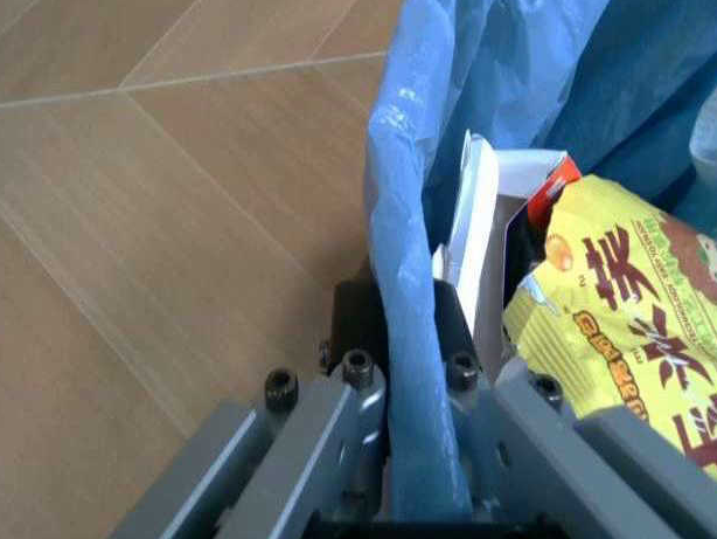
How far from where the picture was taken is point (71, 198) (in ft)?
1.215

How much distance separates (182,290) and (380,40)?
0.283 m

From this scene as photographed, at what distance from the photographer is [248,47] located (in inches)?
16.18

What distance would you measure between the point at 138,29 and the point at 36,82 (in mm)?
113

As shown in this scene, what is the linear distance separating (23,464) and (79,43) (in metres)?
0.325

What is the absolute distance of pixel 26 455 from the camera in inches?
12.52

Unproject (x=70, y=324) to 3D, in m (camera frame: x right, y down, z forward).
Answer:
(-0.263, 0.038, 0.343)

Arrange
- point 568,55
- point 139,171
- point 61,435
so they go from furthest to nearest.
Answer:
1. point 139,171
2. point 61,435
3. point 568,55

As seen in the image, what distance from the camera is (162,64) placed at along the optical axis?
40.6 centimetres

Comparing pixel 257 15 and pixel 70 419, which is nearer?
pixel 70 419

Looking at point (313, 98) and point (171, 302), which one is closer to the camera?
point (171, 302)

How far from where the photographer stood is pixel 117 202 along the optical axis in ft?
1.207

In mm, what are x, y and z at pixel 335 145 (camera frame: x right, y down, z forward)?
(-23, -94, 384)

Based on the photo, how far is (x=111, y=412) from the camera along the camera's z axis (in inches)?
12.87

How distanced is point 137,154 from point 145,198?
3.9 cm

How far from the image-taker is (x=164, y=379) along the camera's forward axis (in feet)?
1.095

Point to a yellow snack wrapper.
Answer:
(622,310)

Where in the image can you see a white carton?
[481,239]

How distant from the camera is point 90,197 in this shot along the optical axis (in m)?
0.370
